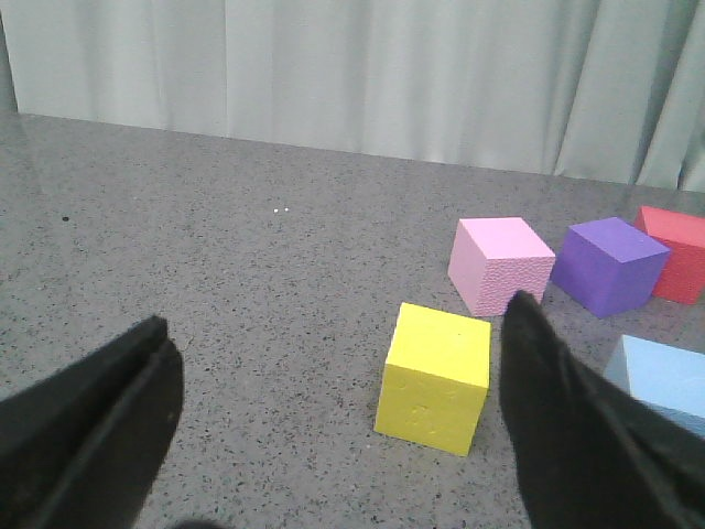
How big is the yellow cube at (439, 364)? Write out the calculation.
True size ≈ 8.3 cm
Edge pixels: (419, 443), (452, 314)
Apparent size = √((452 - 419)² + (443 - 314)²) = 133 px
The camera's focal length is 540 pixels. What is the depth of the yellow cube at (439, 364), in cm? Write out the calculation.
Depth = focal length · true size / apparent size = 540 · 8.3 / 133 = 33.7 cm
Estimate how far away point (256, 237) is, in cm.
53.2
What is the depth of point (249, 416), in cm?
35.0
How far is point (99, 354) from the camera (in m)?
0.085
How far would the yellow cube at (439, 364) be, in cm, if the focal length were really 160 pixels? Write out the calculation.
Depth = focal length · true size / apparent size = 160 · 8.3 / 133 = 10.0 cm
